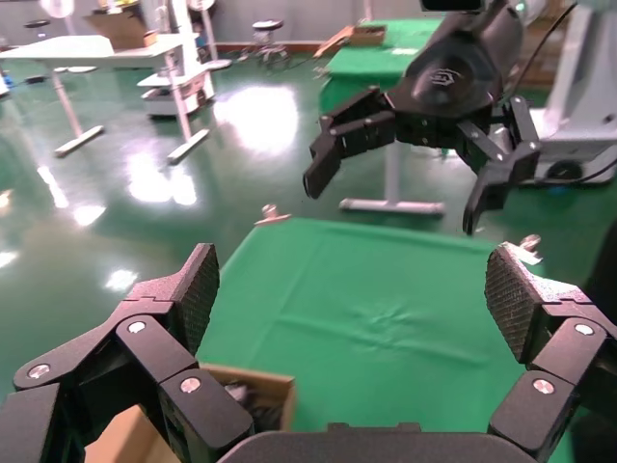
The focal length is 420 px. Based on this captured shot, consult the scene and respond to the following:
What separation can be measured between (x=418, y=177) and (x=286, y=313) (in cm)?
200.1

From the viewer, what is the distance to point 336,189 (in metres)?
2.545

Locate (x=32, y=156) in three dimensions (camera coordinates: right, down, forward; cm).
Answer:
(-215.0, -58.3, 335.0)

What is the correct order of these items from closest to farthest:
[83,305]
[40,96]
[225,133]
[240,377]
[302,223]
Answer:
[240,377] < [302,223] < [83,305] < [225,133] < [40,96]

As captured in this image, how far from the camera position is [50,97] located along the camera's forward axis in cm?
462.0

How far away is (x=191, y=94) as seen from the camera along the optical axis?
12.795 feet

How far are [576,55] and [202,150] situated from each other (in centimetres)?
243.2

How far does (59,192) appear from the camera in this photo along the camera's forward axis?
9.322 ft

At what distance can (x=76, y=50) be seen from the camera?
291.4 centimetres

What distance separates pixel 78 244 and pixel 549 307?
2570 millimetres

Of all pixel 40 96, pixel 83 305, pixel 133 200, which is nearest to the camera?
pixel 83 305

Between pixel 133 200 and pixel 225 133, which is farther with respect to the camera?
pixel 225 133

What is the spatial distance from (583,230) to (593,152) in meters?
0.478

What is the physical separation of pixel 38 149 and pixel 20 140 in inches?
13.10

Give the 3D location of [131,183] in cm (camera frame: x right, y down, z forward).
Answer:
(-118.2, -32.0, 286.2)

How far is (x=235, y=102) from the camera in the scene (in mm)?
4050

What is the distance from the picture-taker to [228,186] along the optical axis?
2.705 metres

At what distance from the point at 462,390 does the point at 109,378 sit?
57.7 centimetres

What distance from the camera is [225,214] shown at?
95.93 inches

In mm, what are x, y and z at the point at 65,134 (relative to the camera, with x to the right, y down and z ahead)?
(-2091, -835, 3691)

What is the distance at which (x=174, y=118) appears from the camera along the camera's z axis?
3825 mm

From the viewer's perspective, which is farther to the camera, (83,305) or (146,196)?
(146,196)

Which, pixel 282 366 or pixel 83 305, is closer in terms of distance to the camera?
pixel 282 366
